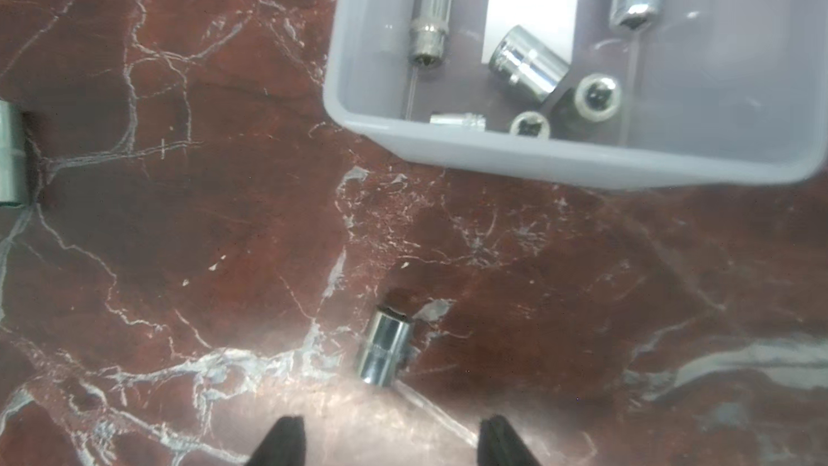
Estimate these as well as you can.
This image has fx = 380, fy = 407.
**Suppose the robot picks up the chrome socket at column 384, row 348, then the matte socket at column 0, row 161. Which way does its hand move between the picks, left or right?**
Left.

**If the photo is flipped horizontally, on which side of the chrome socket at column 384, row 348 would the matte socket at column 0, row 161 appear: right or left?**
Right.

